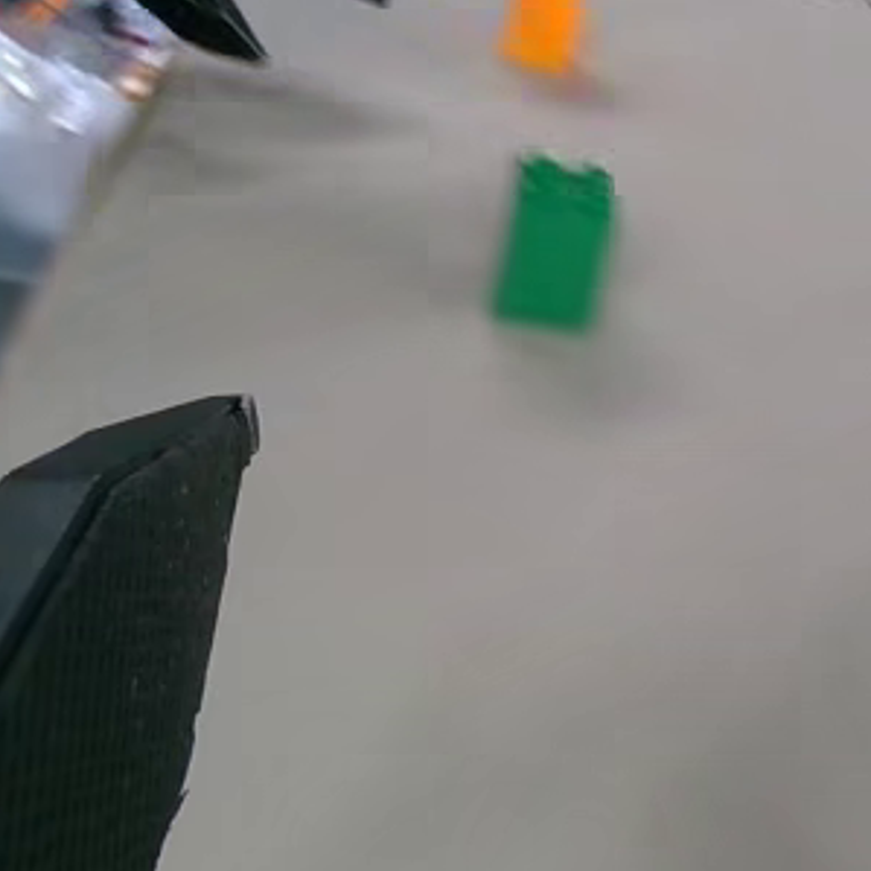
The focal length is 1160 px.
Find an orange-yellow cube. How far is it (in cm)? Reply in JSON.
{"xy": [546, 21], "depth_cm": 51.7}
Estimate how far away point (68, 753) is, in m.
0.065
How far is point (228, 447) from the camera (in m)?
0.098
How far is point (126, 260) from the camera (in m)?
0.325
